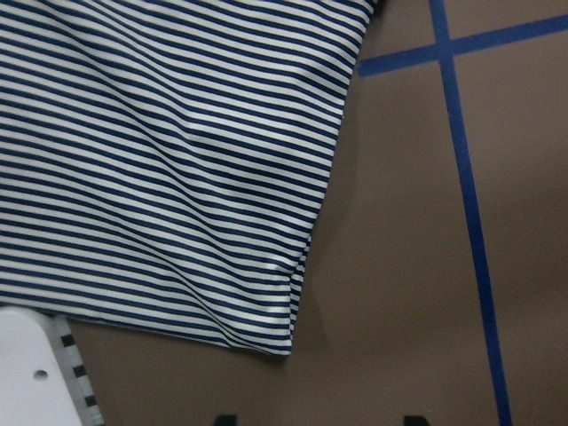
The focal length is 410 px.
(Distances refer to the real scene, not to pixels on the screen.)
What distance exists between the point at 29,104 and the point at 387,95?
20.5 centimetres

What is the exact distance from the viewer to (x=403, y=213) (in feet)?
0.878

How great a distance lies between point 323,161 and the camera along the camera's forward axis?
0.799 feet

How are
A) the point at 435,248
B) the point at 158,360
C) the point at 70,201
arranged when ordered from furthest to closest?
the point at 435,248 > the point at 158,360 > the point at 70,201

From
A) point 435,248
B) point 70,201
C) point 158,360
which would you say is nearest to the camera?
point 70,201

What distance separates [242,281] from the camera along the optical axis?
24.0 centimetres

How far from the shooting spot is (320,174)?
24.5 centimetres

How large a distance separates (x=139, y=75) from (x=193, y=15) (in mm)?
46

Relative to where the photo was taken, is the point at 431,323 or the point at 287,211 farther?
the point at 431,323

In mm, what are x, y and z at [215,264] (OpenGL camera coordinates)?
(-41, -31, -239)

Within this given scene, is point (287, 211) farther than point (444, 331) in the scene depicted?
No

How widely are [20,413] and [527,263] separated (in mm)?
336

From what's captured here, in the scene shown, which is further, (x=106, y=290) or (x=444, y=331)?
(x=444, y=331)

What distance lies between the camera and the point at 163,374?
0.252 meters

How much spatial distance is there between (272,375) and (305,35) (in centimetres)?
21.1

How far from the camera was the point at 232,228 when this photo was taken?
237 mm

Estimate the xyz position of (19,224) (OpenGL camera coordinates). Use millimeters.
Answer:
(-147, -7, -226)

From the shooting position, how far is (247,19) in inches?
9.25

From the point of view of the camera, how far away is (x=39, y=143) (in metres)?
0.223

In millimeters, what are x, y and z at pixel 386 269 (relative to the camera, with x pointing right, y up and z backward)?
(67, -38, -271)

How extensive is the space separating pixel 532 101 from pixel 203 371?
27.7cm

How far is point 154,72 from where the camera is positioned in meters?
0.226

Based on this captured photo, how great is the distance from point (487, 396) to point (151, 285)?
0.810 feet
